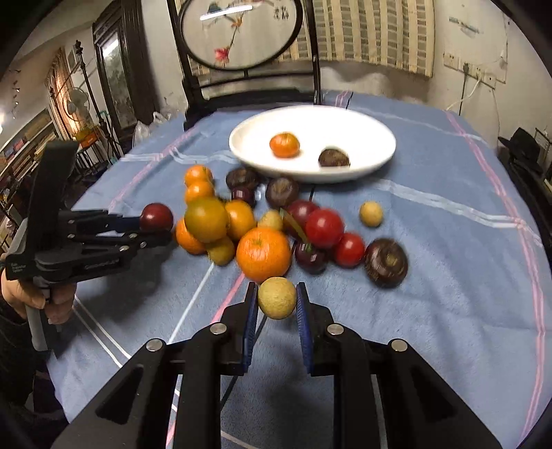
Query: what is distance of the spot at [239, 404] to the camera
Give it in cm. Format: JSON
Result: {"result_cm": 11.2}
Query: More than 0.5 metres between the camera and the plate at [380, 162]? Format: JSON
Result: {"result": false}
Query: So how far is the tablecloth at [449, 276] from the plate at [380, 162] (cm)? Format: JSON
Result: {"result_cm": 14.8}
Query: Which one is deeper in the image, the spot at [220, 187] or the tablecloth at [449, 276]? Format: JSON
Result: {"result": "spot at [220, 187]"}
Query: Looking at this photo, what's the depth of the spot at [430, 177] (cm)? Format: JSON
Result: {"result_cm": 24.5}
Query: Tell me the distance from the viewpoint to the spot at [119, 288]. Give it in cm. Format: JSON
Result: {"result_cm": 18.7}
